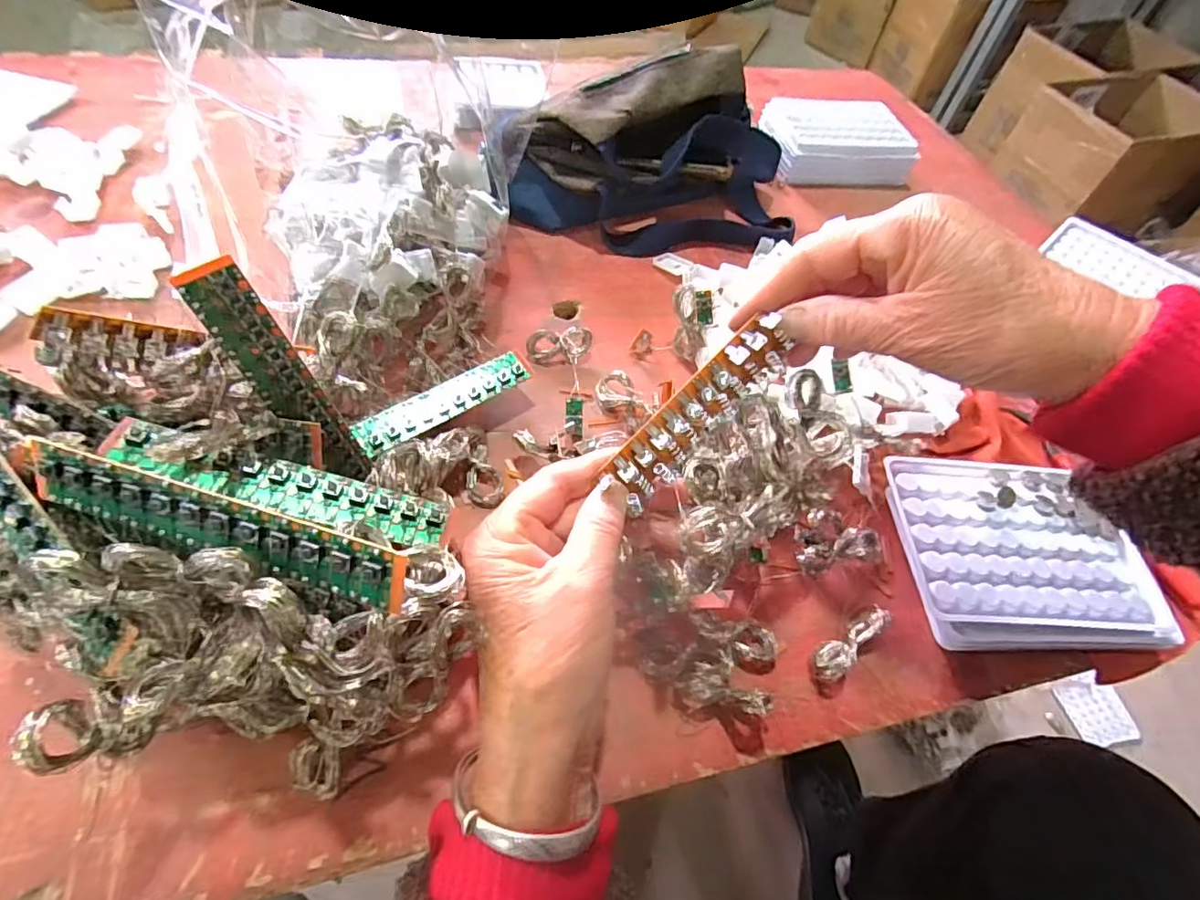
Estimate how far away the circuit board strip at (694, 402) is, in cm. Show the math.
Edge pixels: (779, 320), (619, 484)
True span ≈ 10.1 cm
Apparent span = √((779 − 619)² + (484 − 320)²) = 229 px
Focal length ≈ 560 px
Depth = focal length × true span ÷ apparent span = 560 × 10.1 ÷ 229 = 24.7 cm
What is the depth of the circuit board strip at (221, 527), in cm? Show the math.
Edge pixels: (33, 469), (403, 589)
True span ≈ 12.1 cm
Apparent span = √((403 − 33)² + (589 − 469)²) = 389 px
Depth = focal length × true span ÷ apparent span = 560 × 12.1 ÷ 389 = 17.4 cm
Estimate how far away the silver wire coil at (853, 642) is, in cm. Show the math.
Edge pixels: (879, 607), (815, 681)
True span ≈ 4.8 cm
Apparent span = √((879 − 815)² + (681 − 607)²) = 98 px
Depth = focal length × true span ÷ apparent span = 560 × 4.8 ÷ 98 = 27.4 cm
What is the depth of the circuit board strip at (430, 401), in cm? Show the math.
Edge pixels: (357, 443), (524, 364)
True span ≈ 10.5 cm
Apparent span = √((524 − 357)² + (443 − 364)²) = 185 px
Depth = focal length × true span ÷ apparent span = 560 × 10.5 ÷ 185 = 31.8 cm
